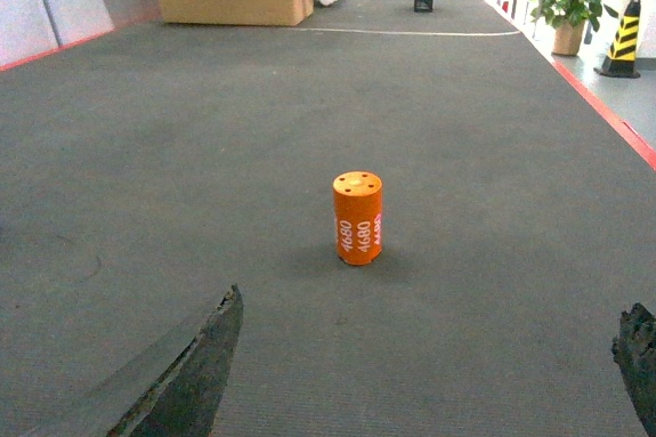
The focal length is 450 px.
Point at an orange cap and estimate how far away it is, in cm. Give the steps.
Position in the image: (359, 217)
Endpoints: (357, 171), (357, 265)
Apparent span = 265 − 171 = 94 px
Real span ≈ 9.1 cm
Distance = focal length × real span / apparent span = 450 × 9.1 / 94 = 43.6 cm
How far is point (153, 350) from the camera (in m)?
0.08
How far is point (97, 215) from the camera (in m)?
0.52
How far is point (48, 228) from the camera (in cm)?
49.7
